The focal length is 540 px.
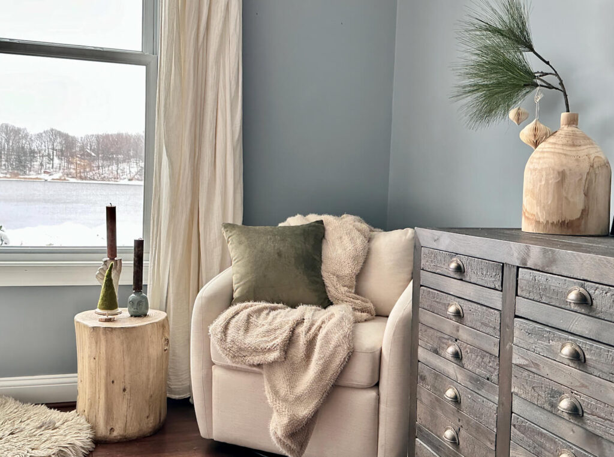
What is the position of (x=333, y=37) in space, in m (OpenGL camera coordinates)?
(0.14, 1.01, -2.86)

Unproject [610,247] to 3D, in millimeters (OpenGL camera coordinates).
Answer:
(649, -42, -1159)

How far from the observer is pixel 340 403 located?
72.2 inches

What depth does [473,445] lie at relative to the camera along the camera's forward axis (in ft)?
4.64

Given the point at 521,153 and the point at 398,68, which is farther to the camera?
the point at 398,68

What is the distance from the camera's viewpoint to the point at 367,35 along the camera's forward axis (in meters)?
2.91

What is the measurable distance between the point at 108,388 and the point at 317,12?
6.76 feet

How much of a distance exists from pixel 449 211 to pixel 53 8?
206cm

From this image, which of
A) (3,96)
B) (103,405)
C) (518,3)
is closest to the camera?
(518,3)

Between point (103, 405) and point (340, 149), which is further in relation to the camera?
point (340, 149)

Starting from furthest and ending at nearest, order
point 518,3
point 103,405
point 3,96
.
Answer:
point 3,96 > point 103,405 > point 518,3

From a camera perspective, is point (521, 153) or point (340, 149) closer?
point (521, 153)

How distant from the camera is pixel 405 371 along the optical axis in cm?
178

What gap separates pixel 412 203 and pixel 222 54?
3.91 ft

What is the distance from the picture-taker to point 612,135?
163cm

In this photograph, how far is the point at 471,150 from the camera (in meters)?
2.30

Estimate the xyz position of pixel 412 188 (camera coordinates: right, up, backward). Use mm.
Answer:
(539, 207, -2775)

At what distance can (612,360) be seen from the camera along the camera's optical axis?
1.03 m

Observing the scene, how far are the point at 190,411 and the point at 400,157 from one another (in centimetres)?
165

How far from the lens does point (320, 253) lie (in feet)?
7.39

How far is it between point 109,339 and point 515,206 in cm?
162

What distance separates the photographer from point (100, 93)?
2.62 m

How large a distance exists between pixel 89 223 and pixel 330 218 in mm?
1194
